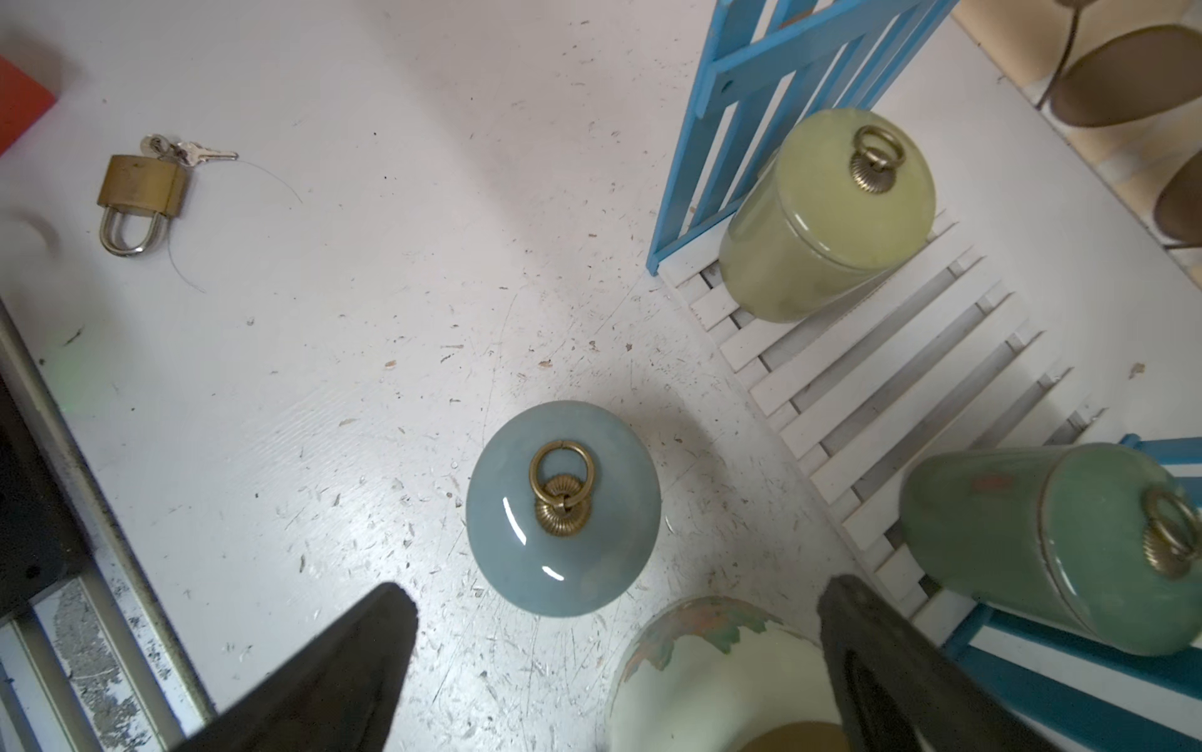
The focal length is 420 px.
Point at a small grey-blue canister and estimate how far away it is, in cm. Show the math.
Location: (563, 514)
Edges: (466, 508), (660, 508)
Size in the image = 660 - 466 = 194 px
True size ≈ 7.9 cm
Distance = focal length * true size / size in the image = 420 * 7.9 / 194 = 17.1 cm
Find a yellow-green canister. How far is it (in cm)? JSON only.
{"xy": [826, 214], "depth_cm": 18.9}
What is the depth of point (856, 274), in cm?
19.9
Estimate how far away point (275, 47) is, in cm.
29.5
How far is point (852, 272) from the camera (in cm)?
19.7
